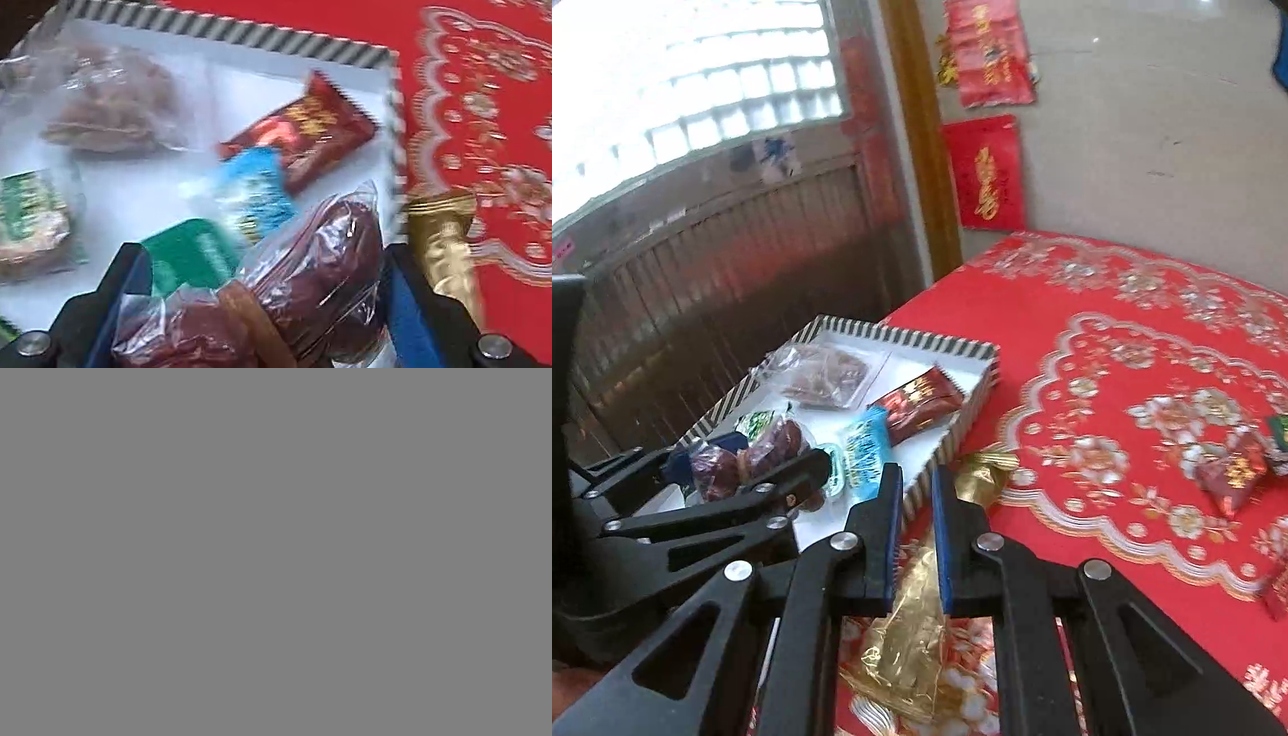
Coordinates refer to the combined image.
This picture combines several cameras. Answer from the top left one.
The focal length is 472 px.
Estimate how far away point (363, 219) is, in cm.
10.5
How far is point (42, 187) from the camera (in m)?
0.201
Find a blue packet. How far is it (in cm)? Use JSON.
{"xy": [257, 193], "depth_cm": 20.6}
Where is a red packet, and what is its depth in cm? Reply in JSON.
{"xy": [302, 128], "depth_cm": 24.1}
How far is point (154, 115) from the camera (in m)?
0.232
